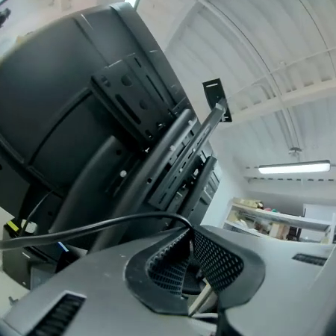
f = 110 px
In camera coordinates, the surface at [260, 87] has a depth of 38.8 inches.
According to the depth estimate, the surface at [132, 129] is 10.6 inches from the camera.
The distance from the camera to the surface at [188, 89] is 70.9 inches.
